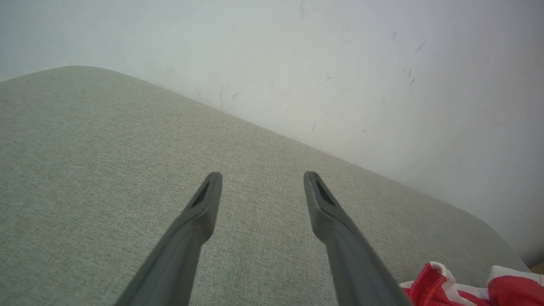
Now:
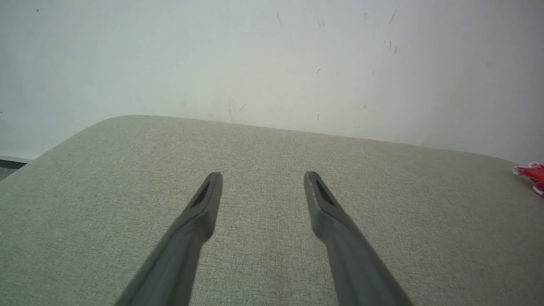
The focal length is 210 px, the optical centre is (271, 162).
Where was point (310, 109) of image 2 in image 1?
[308, 117]
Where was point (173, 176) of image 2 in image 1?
[123, 165]
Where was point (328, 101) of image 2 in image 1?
[329, 114]
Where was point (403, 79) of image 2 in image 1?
[410, 114]
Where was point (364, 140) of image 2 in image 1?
[356, 168]
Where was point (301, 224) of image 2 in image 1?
[266, 268]
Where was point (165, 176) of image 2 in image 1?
[114, 163]
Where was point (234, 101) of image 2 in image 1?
[228, 85]
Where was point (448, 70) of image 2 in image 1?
[456, 118]
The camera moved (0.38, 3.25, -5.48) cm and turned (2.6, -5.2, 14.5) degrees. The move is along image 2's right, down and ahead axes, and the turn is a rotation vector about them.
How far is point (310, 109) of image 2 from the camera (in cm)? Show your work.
Same point in image 1: (308, 117)
Lens distortion: small
With the camera's turn undone = (308, 117) rotated by (-2.6, 5.2, -14.5) degrees = (316, 116)
Parallax in y = 116 - 109 = 7 px, too small to triangulate
Depth by eye: about 61.4 cm
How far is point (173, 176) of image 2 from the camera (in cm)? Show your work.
Same point in image 1: (123, 165)
Lens distortion: small
With the camera's turn undone = (123, 165) rotated by (-2.6, 5.2, -14.5) degrees = (155, 207)
Parallax in y = 207 - 176 = 31 px
Pixels from centre = 207 - 162 = 45 px
Depth = (focal length * move down - pixels from centre * move ahead) / parallax = (210 * 3.25 - 45 * (-5.48)) / 31 = (682.5 - (-246.6)) / 31 = 929.1 / 31 = 30.0 cm
